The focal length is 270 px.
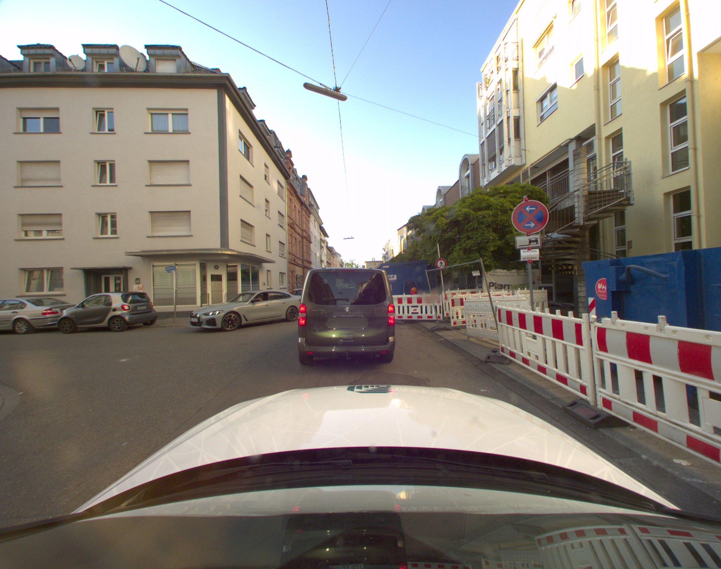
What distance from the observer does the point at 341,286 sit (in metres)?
4.98

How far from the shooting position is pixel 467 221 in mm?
9961

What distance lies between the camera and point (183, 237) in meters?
14.4

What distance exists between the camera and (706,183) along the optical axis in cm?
766

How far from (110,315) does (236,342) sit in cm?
686

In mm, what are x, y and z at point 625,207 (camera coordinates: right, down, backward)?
(9456, -2698, -9819)

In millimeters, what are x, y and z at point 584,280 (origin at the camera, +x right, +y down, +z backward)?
(3784, -36, -4660)

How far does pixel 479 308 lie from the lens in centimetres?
660

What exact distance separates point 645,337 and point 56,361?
10565 millimetres

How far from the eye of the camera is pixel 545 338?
3.71 m

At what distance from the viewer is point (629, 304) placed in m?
3.86

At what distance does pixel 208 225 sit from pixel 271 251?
7.58 metres

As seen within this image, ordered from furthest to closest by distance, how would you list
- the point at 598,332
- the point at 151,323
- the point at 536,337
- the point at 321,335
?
the point at 151,323
the point at 321,335
the point at 536,337
the point at 598,332

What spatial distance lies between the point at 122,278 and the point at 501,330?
60.9 feet

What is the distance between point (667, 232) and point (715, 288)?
8543 mm

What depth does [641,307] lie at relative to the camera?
369cm

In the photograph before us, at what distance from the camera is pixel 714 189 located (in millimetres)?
7687

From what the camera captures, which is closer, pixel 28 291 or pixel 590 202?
pixel 590 202

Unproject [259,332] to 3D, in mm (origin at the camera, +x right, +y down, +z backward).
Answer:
(-3522, 1635, -8927)

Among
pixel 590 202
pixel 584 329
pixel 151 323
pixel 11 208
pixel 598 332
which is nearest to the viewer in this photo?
pixel 598 332

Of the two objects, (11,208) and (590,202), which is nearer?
(590,202)

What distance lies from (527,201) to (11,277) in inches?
911

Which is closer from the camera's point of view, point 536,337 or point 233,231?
point 536,337
